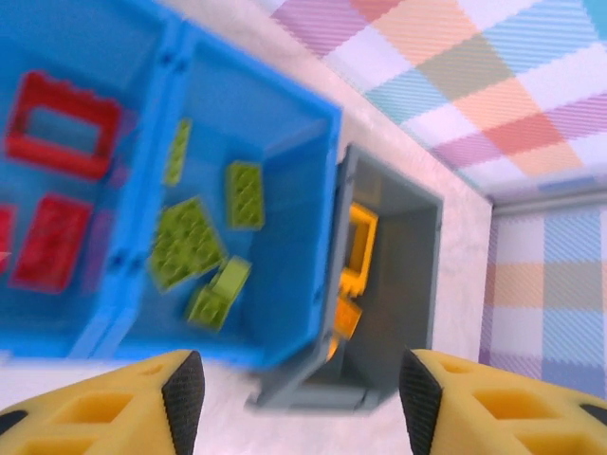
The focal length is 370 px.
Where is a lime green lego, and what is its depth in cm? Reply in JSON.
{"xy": [243, 175], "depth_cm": 37.4}
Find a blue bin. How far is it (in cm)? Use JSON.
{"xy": [249, 114], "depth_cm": 33.6}
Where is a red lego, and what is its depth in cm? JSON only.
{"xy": [41, 92], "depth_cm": 27.5}
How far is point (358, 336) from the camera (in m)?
0.448
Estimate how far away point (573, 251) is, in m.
0.666
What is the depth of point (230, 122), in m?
0.347
